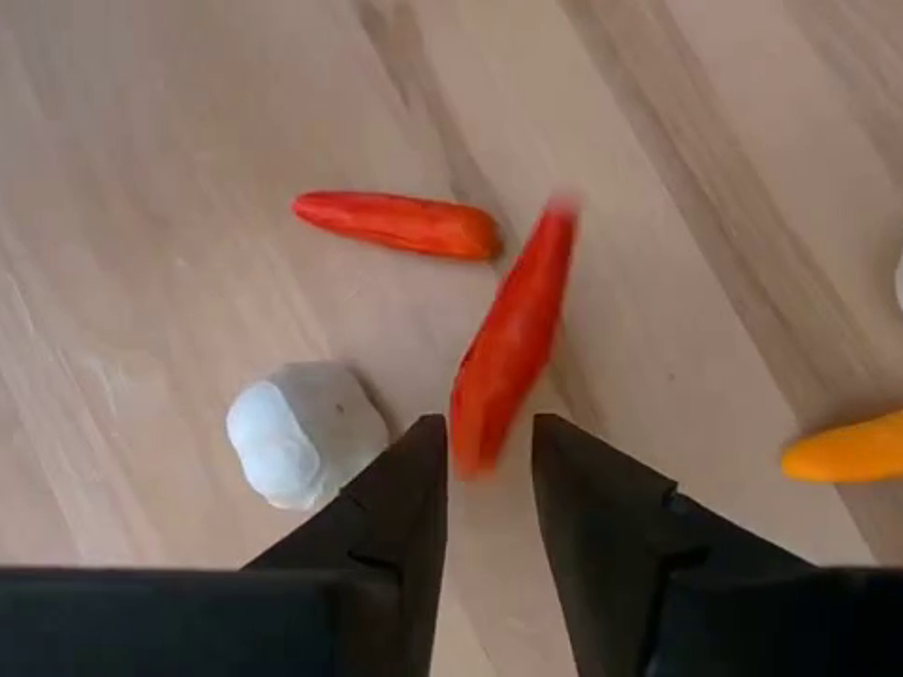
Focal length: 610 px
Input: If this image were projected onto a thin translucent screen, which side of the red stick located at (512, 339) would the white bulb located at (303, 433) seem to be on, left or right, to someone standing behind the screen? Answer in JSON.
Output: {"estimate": "right"}
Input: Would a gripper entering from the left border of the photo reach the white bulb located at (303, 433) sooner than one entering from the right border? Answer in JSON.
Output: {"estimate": "yes"}
